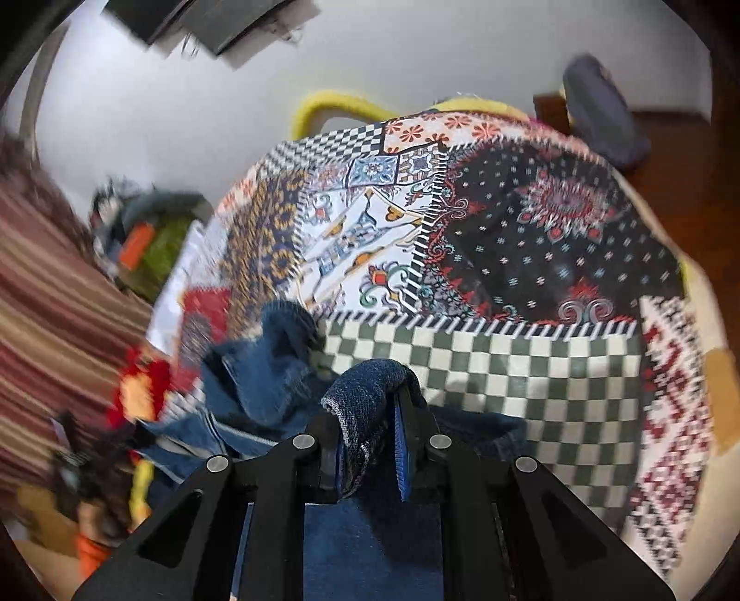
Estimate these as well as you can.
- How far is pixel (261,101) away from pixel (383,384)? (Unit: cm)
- About 130.7 cm.
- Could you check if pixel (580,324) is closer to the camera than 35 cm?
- yes
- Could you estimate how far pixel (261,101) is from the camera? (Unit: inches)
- Approximately 35.3 in.
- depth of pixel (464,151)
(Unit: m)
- 0.306 m.
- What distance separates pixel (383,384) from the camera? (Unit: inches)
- I'd say 4.0 in.
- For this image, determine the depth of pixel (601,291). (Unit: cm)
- Roughly 16.4 cm from the viewpoint.
